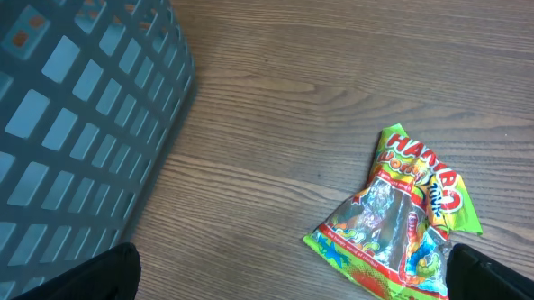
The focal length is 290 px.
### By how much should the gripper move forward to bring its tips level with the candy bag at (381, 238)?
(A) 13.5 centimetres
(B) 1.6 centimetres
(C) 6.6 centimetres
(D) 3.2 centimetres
(A) 13.5 centimetres

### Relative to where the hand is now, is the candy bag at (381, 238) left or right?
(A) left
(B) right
(B) right

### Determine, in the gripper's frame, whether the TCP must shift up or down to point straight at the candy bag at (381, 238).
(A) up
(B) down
(B) down

